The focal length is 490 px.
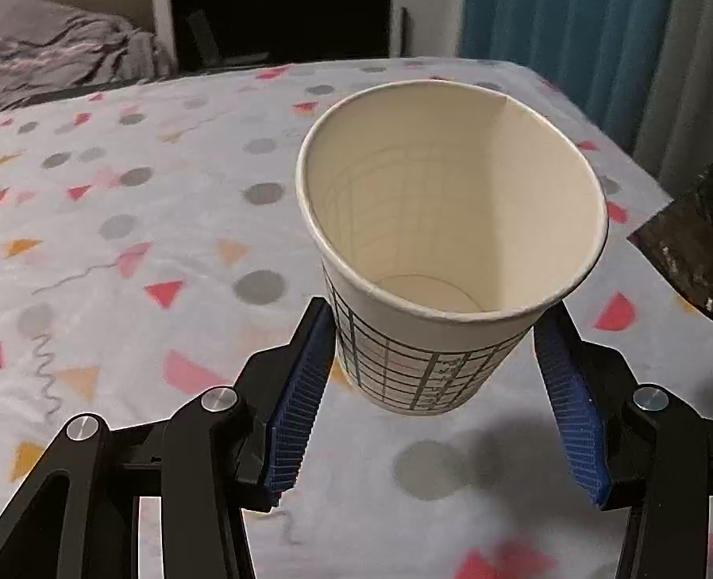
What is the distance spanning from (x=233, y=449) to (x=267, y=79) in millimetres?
548

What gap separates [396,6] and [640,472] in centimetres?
142.7

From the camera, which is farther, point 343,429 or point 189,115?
point 189,115

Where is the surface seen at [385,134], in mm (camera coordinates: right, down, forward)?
(7, -39, 117)

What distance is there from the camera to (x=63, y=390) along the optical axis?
23.2 centimetres

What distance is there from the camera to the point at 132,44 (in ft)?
3.837

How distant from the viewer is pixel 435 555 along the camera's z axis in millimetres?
176

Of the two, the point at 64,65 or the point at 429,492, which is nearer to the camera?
the point at 429,492

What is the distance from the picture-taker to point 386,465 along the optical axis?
0.209 m

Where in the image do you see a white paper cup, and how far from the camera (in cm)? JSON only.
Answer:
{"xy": [449, 231], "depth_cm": 14.1}

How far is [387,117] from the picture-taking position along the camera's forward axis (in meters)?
0.115

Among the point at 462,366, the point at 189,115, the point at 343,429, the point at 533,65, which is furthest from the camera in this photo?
the point at 533,65

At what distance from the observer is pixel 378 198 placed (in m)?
0.130

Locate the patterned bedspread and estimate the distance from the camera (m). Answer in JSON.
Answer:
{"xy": [84, 256], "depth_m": 0.312}

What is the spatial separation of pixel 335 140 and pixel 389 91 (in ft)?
0.062

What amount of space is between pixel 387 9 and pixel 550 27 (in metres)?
0.666

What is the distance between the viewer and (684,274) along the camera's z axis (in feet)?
0.456

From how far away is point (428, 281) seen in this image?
155mm

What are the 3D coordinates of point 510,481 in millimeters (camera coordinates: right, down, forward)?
(64, 89, 198)
